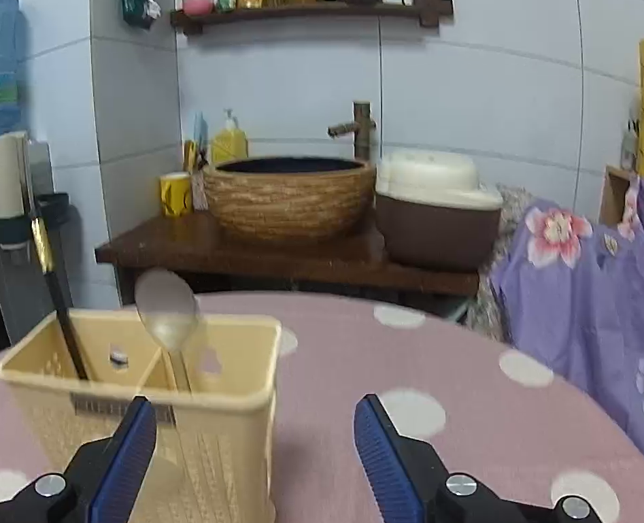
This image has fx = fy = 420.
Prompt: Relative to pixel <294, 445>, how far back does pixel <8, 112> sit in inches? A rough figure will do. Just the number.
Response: 15

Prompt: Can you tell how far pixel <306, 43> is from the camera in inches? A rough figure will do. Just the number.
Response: 41

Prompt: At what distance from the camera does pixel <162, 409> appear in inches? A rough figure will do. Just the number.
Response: 6

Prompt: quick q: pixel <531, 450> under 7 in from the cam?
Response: No

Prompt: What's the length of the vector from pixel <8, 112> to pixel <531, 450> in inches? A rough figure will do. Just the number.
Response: 43

